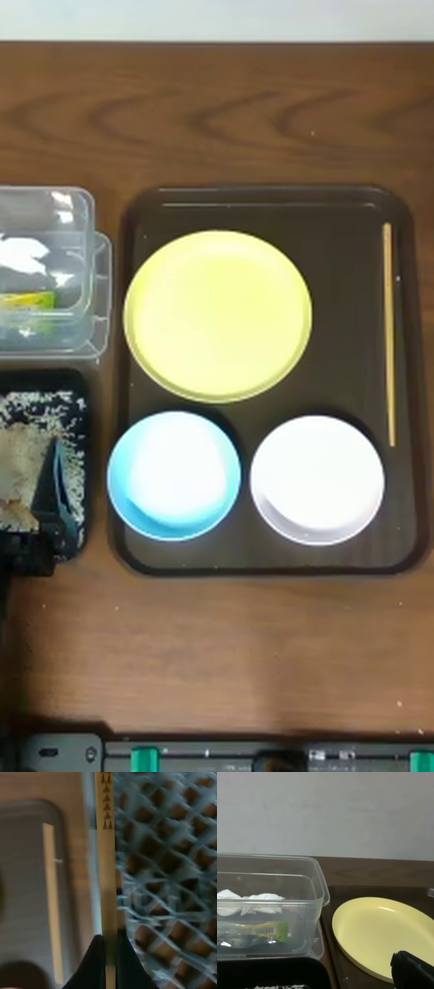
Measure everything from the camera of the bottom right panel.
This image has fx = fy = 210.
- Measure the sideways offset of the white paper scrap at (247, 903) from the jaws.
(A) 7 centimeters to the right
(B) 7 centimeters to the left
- (B)
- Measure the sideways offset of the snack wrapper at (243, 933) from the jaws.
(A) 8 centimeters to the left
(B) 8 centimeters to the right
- (A)
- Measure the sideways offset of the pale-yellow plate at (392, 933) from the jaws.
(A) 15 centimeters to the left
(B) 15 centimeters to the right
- (B)
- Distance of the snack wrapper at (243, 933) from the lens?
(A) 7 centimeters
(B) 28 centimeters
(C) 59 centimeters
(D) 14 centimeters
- (B)
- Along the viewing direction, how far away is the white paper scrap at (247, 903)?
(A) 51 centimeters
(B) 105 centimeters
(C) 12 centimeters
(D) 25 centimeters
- (D)
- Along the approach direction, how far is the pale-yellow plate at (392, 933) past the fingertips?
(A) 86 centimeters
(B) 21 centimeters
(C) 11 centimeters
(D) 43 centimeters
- (B)
